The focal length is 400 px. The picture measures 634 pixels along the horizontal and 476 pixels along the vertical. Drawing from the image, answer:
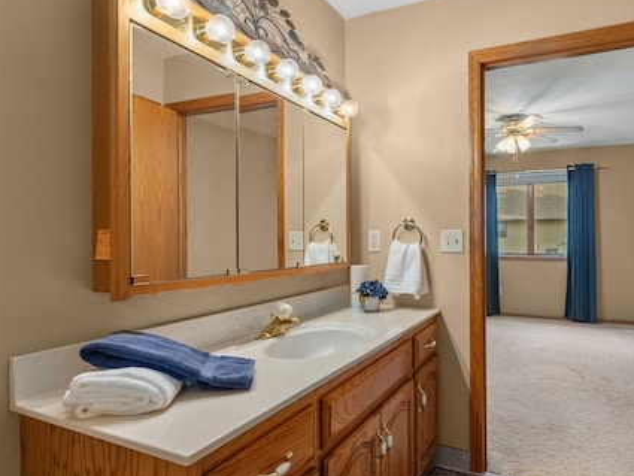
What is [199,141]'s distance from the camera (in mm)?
1454

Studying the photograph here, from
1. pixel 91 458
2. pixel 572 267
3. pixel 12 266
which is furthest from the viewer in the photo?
pixel 572 267

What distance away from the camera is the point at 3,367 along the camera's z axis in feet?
3.31

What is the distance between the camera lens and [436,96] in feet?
6.66

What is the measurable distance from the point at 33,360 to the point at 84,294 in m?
0.19

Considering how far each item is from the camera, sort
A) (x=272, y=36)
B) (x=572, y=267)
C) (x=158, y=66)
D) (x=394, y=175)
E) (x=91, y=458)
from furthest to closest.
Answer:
(x=572, y=267) > (x=394, y=175) > (x=272, y=36) > (x=158, y=66) > (x=91, y=458)

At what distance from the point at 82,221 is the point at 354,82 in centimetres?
163

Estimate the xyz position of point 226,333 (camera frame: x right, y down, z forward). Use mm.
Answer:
(-312, 344, 1488)

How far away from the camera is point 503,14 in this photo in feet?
6.13

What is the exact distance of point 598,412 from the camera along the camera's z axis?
95.1 inches

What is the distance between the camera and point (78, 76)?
1157 mm

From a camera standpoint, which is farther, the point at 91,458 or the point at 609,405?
the point at 609,405

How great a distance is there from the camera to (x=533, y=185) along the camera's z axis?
18.2 ft

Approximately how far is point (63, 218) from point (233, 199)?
56 centimetres

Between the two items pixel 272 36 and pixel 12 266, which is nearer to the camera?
pixel 12 266

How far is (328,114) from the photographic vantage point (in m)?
2.04

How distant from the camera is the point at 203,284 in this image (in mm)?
1403

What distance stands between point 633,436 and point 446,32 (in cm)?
254

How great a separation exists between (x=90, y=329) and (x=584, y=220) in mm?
5653

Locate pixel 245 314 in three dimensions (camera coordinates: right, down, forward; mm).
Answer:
(-258, 291, 1571)

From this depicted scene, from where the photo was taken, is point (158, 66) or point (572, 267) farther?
point (572, 267)

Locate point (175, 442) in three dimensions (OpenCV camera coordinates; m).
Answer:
(-0.25, 0.37, 0.76)

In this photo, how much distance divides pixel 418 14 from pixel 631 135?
394 centimetres
